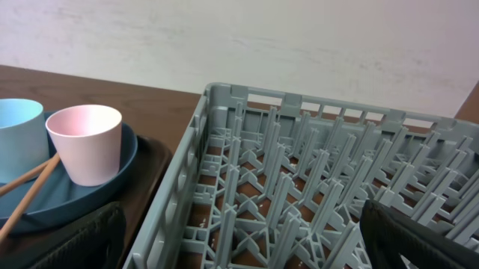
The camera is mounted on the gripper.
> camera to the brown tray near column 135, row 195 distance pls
~30.1 cm
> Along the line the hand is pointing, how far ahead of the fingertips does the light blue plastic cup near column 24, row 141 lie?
~16.0 cm
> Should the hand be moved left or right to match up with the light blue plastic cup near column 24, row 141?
Left
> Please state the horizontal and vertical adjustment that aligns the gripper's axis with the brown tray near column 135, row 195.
Left 12.7 cm; down 12.4 cm
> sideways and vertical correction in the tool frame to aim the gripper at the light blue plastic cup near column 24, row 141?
Left 23.2 cm; down 4.5 cm
